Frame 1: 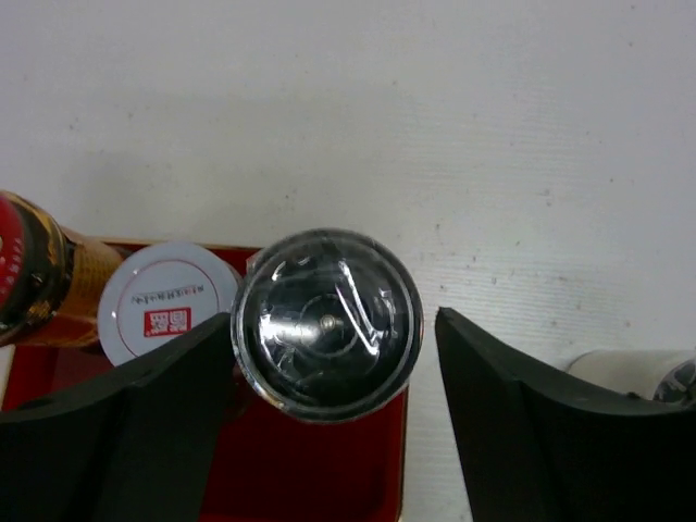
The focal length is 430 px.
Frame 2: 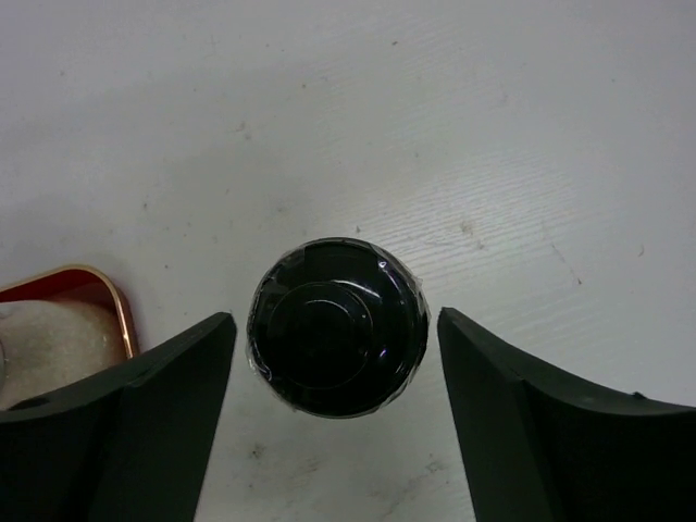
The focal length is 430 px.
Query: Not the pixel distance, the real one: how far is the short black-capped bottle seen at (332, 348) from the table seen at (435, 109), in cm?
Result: roughly 19.7 centimeters
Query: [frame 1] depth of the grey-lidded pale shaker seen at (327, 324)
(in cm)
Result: roughly 13.7 centimeters
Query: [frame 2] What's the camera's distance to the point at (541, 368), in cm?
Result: roughly 9.0 centimeters
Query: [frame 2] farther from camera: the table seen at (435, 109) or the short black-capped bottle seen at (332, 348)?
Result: the table
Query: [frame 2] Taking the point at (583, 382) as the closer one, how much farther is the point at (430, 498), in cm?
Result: roughly 14.4 centimeters
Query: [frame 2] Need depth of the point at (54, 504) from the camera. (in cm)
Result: roughly 6.3 centimeters
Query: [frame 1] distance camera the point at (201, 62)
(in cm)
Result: roughly 31.7 centimeters
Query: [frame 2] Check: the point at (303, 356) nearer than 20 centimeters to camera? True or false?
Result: true
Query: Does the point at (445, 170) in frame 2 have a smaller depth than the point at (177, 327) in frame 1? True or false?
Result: false
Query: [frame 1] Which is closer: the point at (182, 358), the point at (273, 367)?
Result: the point at (182, 358)
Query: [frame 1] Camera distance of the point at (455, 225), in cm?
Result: roughly 28.3 centimeters
